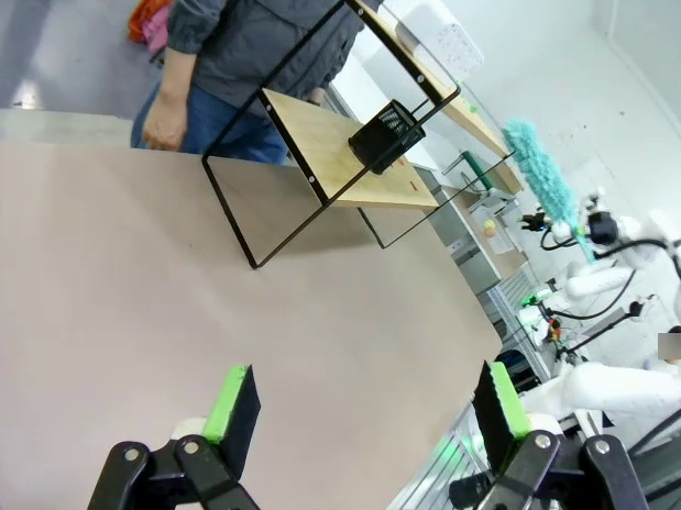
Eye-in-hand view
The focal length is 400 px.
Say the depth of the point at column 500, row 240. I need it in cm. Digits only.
239.5

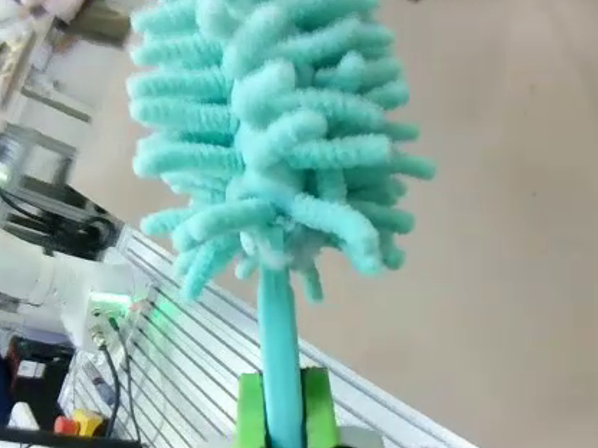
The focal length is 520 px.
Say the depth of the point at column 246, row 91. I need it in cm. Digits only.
11.3

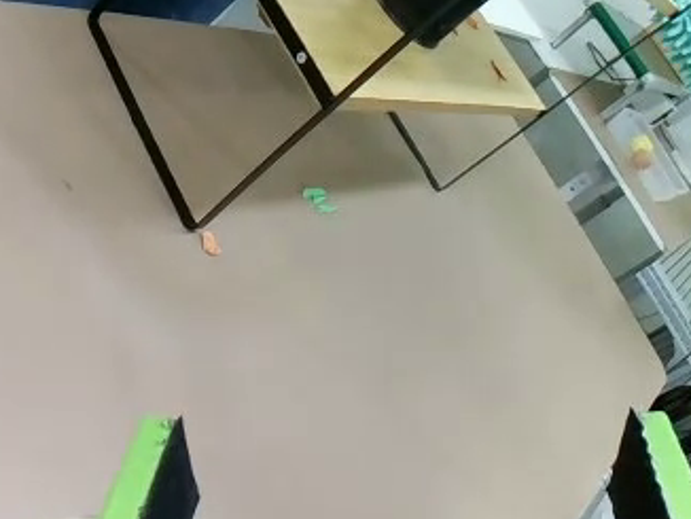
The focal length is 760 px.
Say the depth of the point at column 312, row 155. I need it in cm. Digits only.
77.0

